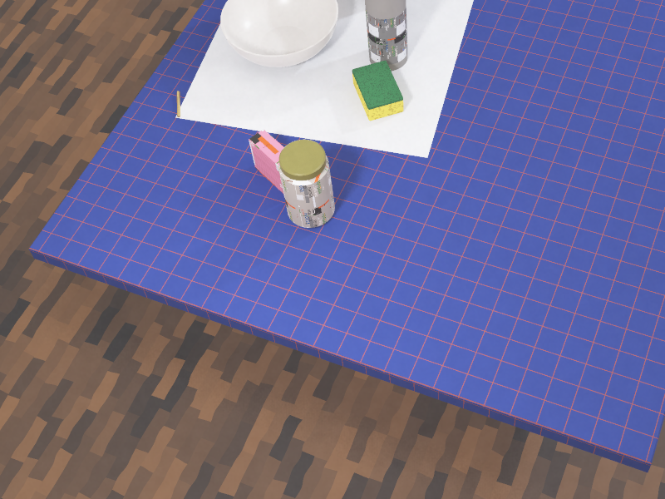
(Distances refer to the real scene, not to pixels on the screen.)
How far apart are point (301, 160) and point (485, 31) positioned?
47.9 cm

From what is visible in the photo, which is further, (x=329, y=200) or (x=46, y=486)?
(x=46, y=486)

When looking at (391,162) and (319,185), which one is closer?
(319,185)

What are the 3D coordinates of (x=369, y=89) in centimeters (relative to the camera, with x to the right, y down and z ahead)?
(5.8, -25.1, 159.5)

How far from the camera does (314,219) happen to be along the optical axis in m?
1.470

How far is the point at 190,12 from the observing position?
10.061 ft

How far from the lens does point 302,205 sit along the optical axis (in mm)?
1442

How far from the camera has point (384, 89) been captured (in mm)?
1592

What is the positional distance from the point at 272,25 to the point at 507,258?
0.609 m

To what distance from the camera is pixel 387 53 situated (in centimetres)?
162.7

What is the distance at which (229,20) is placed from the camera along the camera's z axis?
169.4 cm

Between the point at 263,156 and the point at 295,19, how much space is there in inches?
13.75

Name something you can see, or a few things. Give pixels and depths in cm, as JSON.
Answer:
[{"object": "sponge", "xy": [377, 91], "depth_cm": 159.1}]

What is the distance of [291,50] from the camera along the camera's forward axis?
66.95 inches

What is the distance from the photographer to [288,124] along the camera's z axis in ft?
5.290

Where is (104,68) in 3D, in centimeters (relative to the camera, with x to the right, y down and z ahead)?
(-66.5, -52.7, 296.1)

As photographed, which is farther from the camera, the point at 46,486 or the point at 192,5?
the point at 192,5

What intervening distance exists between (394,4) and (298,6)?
243 millimetres
